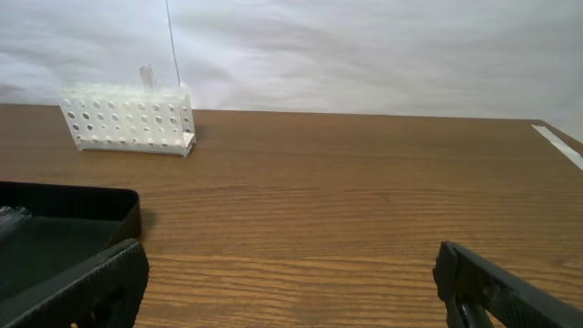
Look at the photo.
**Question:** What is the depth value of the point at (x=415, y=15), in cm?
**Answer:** about 52.7cm

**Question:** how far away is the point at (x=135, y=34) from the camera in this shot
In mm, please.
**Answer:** about 548mm

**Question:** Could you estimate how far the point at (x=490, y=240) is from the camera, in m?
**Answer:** about 0.341m

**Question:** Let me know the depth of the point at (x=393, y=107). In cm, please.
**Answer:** about 62.3cm

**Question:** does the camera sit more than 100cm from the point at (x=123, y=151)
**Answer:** no

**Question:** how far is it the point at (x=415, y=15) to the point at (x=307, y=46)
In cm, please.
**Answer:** about 19.9cm

